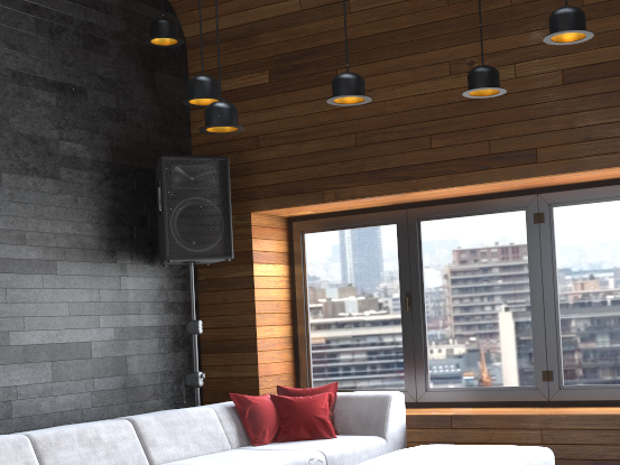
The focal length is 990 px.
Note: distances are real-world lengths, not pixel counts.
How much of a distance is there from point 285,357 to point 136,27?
8.31 ft

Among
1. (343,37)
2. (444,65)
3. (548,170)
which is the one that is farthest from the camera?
(343,37)

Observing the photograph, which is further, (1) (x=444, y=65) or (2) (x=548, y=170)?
(1) (x=444, y=65)

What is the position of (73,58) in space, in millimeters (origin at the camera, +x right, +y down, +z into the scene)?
(-1486, -1091, 6506)

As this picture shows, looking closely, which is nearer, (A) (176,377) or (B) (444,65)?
(B) (444,65)

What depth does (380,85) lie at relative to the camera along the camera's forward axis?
656cm

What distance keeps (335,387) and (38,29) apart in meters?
2.87

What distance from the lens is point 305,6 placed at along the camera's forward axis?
22.6 feet

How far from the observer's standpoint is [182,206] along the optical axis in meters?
6.60

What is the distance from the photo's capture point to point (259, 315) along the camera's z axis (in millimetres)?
7041

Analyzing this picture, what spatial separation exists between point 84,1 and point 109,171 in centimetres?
110

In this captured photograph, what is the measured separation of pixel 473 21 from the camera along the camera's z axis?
20.4 feet

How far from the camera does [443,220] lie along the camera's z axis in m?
6.77

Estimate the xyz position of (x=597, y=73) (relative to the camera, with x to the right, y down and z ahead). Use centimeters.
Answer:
(168, -93, 577)

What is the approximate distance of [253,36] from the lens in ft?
23.4

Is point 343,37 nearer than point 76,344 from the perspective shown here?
No

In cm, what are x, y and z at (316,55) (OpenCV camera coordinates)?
(5, -120, 685)

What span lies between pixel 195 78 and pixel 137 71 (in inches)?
89.7

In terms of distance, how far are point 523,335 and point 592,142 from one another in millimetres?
1392

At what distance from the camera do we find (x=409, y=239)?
22.6 feet

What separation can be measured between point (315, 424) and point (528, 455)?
1.63 meters

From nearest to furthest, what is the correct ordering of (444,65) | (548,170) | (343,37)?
(548,170) < (444,65) < (343,37)

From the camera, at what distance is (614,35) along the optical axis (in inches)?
225
